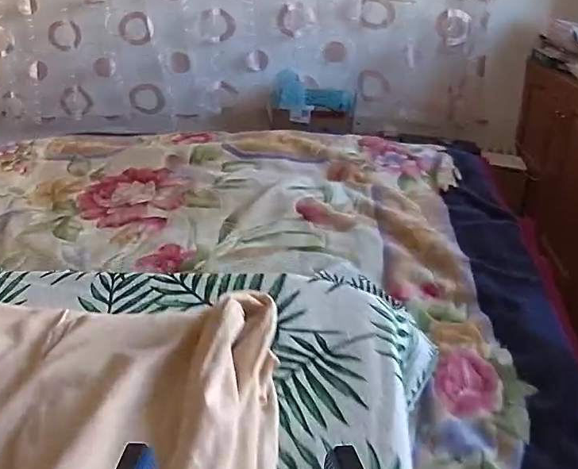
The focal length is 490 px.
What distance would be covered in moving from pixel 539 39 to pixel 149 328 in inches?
80.27

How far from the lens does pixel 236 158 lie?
1.190 metres

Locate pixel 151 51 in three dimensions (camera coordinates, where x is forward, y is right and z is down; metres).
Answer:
(1.848, -0.528, -0.758)

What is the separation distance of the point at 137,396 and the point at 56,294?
0.158 m

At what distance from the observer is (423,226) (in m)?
0.946

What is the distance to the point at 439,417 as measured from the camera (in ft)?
1.838

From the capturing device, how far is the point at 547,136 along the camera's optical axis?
165.7 cm

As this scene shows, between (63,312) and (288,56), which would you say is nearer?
(63,312)

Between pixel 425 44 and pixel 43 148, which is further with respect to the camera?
pixel 425 44

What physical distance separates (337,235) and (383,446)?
688 mm

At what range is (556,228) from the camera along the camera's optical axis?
1.579 meters

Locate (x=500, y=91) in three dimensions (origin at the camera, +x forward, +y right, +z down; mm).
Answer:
(1842, 865, -617)

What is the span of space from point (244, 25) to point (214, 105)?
1.178 feet

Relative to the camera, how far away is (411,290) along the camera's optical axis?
77.2cm

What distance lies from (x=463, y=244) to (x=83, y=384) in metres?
0.804

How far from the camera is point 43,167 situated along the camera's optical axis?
1.180m

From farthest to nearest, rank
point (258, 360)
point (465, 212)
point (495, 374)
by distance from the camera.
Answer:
point (465, 212)
point (495, 374)
point (258, 360)

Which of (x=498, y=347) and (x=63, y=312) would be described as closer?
(x=63, y=312)

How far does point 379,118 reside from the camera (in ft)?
6.303

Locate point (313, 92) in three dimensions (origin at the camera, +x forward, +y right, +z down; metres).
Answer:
(1.858, 0.100, -0.554)

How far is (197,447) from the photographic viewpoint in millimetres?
182

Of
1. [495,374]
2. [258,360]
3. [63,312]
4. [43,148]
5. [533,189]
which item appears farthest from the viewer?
[533,189]

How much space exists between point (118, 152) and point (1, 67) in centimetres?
118.1
